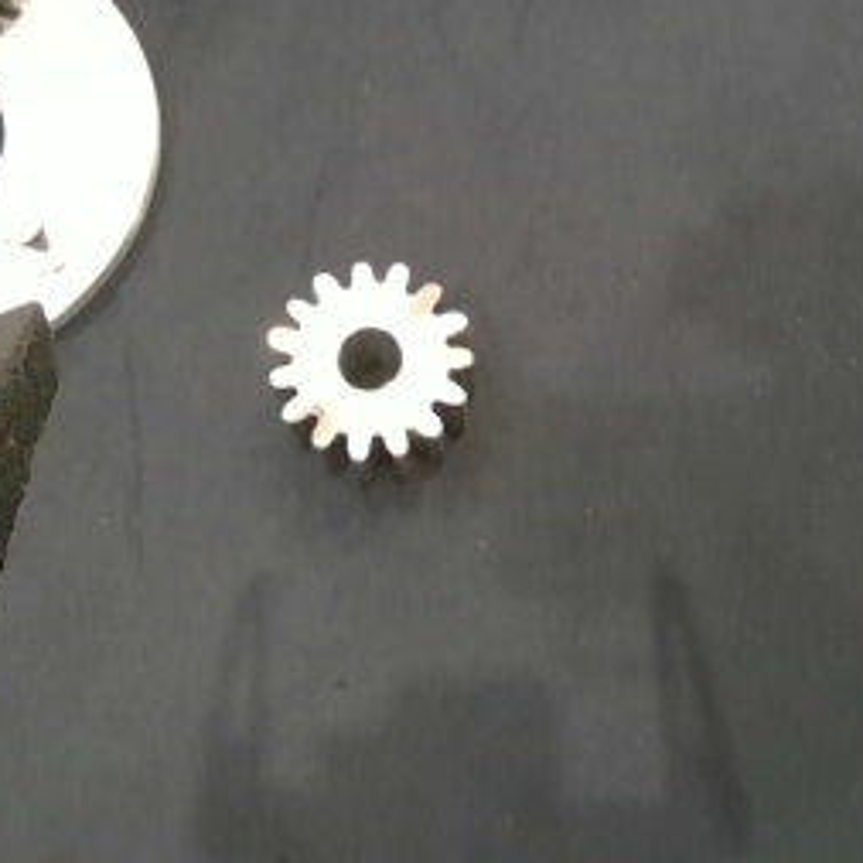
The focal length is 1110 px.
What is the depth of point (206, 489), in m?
0.297
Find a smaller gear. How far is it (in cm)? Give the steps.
Position in the image: (376, 353)
Edges: (273, 370), (467, 354)
Span in the image = √((467 − 273)² + (370 − 354)²) = 195 px
Real span ≈ 4.8 cm
Depth = focal length × real span / span in the image = 1110 × 4.8 / 195 = 27.3 cm
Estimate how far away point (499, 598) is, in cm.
28.3
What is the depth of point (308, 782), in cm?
27.6
